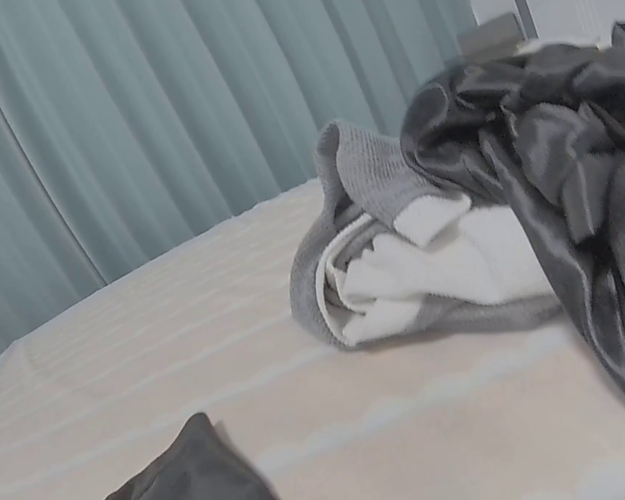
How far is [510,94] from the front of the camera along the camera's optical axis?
167 mm

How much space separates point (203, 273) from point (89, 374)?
0.777 feet

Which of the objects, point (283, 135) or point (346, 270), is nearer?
point (346, 270)

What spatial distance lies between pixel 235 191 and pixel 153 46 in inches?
23.35

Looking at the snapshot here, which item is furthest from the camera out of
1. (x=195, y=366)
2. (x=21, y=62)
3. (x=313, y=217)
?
(x=21, y=62)

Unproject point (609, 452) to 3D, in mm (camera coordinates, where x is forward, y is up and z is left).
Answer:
(95, -63, -103)

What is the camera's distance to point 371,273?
20.7 cm

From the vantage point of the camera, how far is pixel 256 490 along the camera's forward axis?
0.433 ft

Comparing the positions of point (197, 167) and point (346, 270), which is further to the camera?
point (197, 167)

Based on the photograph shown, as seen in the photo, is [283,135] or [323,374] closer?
[323,374]

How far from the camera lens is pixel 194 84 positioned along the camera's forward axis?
4.153ft

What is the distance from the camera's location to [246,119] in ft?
4.33

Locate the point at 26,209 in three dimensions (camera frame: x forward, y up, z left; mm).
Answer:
(1294, 212, 1122)

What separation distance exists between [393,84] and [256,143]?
1.800 ft

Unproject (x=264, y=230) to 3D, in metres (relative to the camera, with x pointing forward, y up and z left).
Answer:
(0.676, 0.036, 0.084)

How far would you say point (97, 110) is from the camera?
1.25m

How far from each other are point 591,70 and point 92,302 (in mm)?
1068

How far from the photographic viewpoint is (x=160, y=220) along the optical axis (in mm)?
1381

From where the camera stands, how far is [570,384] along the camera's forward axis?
129mm

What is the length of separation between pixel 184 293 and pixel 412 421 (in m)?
0.44

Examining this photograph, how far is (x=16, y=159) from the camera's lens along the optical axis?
124.0cm

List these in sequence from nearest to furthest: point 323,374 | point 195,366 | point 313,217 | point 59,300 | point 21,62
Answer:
point 323,374
point 195,366
point 313,217
point 21,62
point 59,300

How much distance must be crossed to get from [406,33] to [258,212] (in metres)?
0.96
